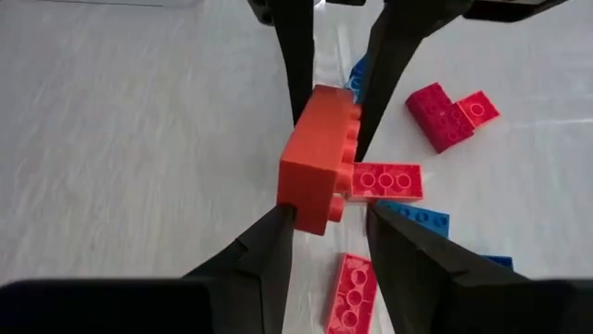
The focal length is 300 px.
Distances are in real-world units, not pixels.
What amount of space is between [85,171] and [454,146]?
35.7cm

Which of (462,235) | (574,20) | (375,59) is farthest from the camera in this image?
(574,20)

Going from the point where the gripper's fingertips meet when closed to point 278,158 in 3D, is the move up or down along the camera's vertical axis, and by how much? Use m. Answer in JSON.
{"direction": "up", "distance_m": 0.028}

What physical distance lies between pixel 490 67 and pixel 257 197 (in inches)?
11.47

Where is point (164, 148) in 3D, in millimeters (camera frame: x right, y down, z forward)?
(-126, -19, 290)

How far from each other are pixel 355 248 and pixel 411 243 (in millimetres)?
204

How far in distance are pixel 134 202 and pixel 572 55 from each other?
1.614 ft

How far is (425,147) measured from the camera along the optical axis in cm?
30.0

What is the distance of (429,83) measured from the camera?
0.32 metres

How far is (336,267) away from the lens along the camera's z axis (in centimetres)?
26.3

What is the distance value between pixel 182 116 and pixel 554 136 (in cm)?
38.0

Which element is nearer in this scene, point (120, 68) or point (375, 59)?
point (375, 59)

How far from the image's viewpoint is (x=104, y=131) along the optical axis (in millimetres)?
293

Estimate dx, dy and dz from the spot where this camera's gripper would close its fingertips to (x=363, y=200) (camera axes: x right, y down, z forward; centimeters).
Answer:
(4.9, 1.0, 15.9)

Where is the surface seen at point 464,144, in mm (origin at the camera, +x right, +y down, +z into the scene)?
(170, -24, 303)

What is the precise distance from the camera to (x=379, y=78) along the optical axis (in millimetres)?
126

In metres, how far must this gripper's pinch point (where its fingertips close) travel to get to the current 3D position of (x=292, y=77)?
0.06

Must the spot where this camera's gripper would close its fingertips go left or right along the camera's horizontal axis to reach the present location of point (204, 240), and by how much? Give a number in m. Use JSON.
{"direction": "left", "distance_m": 0.091}

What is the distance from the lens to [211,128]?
0.30 metres

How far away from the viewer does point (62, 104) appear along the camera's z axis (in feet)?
0.98

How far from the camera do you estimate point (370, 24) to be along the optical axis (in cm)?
34.4

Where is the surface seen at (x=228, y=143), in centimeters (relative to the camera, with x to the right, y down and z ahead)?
(-6.6, -2.4, 29.4)

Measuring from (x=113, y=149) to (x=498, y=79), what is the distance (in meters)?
0.41

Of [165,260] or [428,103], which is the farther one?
[428,103]

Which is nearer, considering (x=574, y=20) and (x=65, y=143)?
(x=65, y=143)

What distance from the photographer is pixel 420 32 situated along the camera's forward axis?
119 mm

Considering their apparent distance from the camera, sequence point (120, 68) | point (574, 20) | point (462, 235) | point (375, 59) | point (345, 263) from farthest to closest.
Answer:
point (574, 20), point (120, 68), point (462, 235), point (345, 263), point (375, 59)
